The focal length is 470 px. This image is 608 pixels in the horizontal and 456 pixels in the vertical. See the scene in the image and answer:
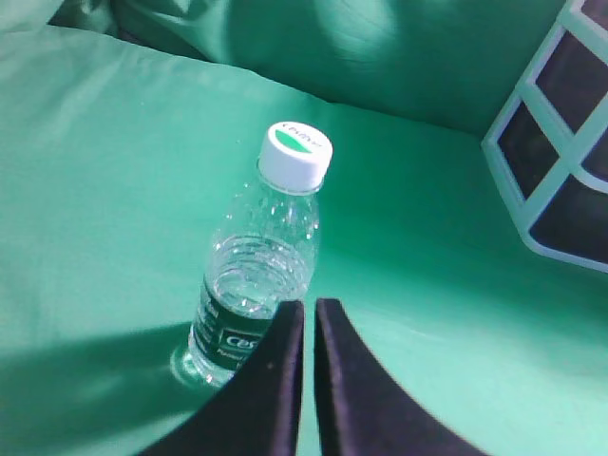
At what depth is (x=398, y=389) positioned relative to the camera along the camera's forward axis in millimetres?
78

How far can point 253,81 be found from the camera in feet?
2.072

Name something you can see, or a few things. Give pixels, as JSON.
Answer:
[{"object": "water bottle", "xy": [257, 275]}]

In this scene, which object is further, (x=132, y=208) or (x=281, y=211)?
(x=132, y=208)

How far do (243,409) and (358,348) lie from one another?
2.9 cm

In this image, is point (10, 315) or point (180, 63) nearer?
point (10, 315)

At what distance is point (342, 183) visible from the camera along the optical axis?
51.3cm

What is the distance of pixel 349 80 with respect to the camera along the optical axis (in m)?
0.647

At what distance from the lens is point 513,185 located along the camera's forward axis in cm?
58.1

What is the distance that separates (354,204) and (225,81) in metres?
0.255

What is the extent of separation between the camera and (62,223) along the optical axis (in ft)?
1.205

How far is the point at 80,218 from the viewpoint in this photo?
376 millimetres

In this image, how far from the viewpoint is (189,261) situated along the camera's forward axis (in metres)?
0.373

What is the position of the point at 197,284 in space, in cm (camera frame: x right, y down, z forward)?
(-8.2, 5.5, 35.8)

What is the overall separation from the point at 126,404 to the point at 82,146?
0.260 metres

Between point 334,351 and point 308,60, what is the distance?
0.589m

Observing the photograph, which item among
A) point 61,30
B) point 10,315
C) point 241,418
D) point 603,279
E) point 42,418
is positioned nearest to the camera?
point 241,418

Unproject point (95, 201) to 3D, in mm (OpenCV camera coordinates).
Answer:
(-175, -9, 394)
